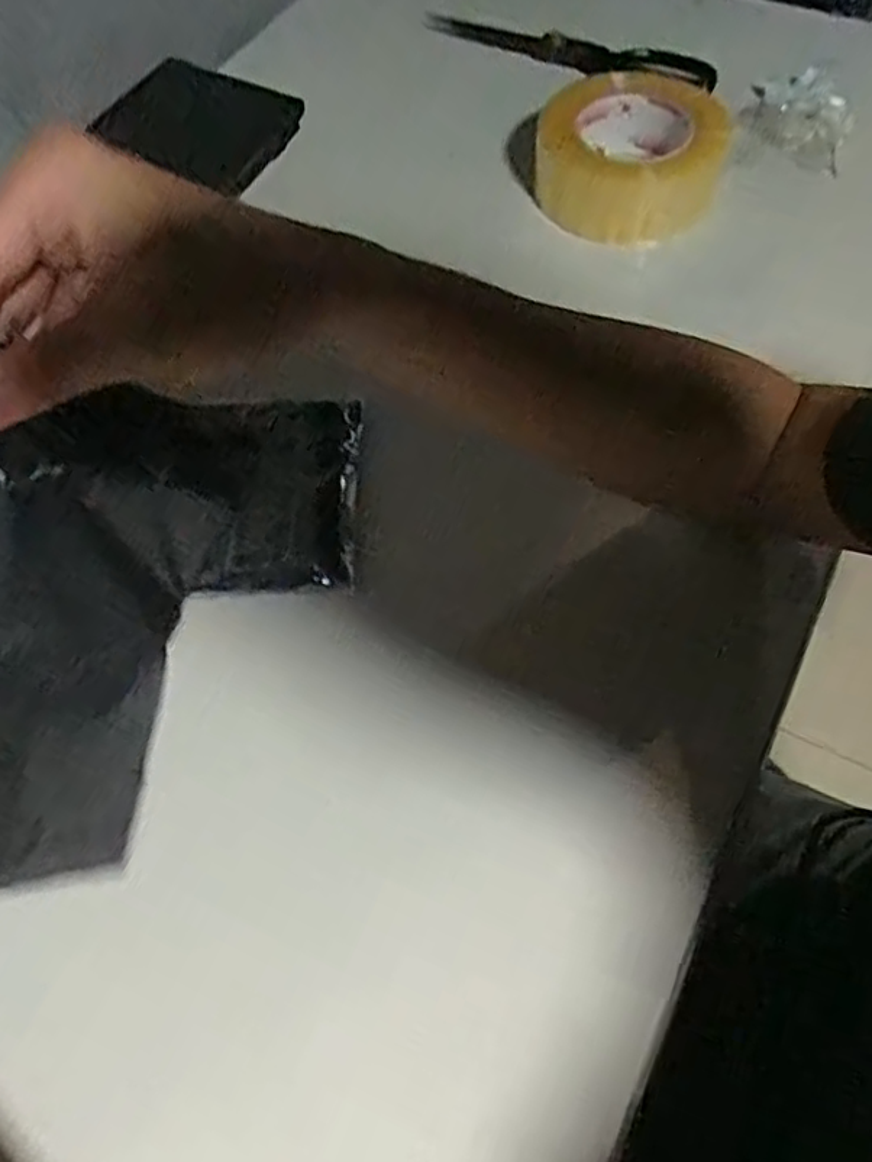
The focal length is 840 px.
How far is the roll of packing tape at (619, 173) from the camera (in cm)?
60.4
